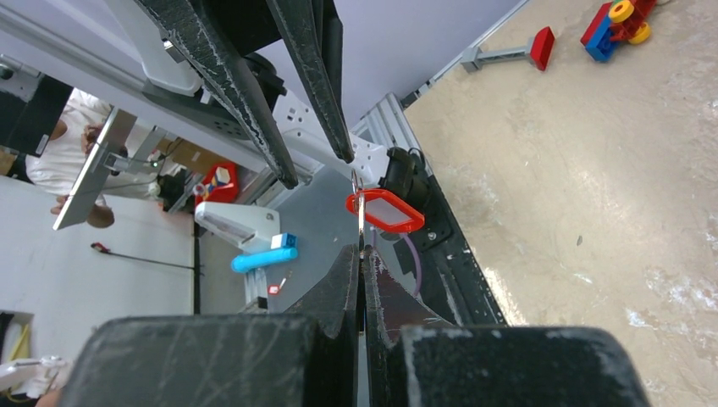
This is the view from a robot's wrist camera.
I need to know: is the spot at (3, 201) nearer the camera than the spot at (332, 160) is? Reply YES or NO. -> NO
So how far is the spot at (484, 296) from the spot at (332, 160)? Measure in cm. -> 30.5
What depth does the camera see the spot at (484, 296) at? Measure in cm. -> 55.2
